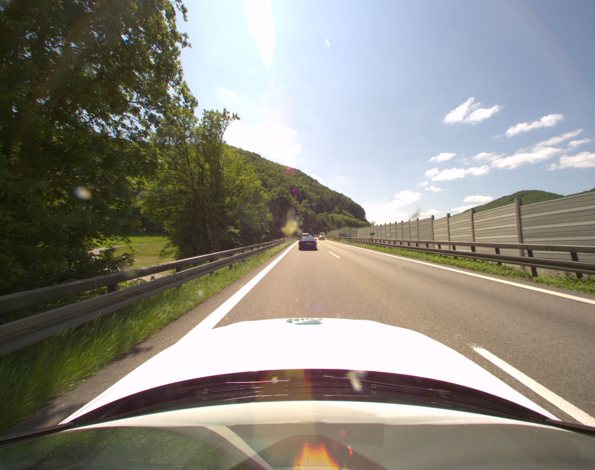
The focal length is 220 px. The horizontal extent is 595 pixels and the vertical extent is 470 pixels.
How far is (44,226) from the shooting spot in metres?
3.48

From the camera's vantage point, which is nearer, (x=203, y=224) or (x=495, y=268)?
(x=495, y=268)

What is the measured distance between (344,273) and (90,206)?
312 inches

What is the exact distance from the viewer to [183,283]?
547 centimetres

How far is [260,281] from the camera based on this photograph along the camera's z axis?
7.54 meters

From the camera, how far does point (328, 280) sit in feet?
24.3

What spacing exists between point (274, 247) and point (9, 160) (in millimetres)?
17444

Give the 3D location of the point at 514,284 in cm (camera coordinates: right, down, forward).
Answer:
(631, 148, 660)

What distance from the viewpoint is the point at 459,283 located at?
684 centimetres

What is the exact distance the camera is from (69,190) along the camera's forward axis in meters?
4.81

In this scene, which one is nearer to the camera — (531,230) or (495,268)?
(495,268)

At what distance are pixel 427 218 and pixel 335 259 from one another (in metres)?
14.3

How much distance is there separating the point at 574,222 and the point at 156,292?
13.2 meters

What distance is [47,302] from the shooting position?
108 inches

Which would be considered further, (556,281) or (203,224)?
(203,224)

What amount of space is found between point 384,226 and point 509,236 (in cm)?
2443

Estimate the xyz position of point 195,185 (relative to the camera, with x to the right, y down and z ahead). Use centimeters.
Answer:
(-809, -363, 1689)

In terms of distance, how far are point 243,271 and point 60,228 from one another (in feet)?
18.5

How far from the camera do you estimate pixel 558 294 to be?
17.9 feet

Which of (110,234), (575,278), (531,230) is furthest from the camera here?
(531,230)

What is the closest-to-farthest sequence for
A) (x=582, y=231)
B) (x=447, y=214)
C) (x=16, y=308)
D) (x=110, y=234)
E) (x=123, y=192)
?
(x=16, y=308)
(x=110, y=234)
(x=123, y=192)
(x=582, y=231)
(x=447, y=214)

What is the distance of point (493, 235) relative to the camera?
11.9 m

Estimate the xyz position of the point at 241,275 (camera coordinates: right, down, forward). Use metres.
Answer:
(-2.27, 1.57, 8.45)
